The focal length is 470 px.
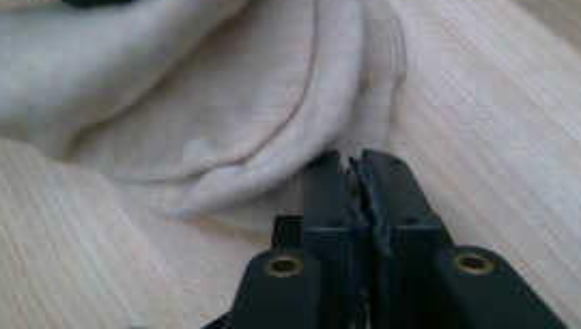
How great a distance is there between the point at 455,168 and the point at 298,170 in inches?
1.77

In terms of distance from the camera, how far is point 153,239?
11.9 centimetres

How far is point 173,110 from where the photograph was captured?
0.309ft

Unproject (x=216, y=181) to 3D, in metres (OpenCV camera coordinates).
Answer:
(-0.014, 0.003, 0.091)

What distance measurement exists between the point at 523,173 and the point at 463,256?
0.186 feet

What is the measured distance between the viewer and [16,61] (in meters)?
0.086

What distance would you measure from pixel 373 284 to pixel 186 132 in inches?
1.87

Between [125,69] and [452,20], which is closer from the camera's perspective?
[125,69]

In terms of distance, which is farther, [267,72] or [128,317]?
[128,317]

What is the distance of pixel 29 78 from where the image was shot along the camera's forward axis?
0.280 feet

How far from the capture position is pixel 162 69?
90 mm

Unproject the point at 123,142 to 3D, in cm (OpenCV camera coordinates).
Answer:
(-3.5, -0.5, 10.0)

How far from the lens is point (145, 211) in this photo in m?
0.121

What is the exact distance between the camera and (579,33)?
116 millimetres

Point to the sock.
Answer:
(211,102)

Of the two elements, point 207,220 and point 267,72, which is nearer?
point 267,72

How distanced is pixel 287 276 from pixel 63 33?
2.42 inches

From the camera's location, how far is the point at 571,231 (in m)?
0.103
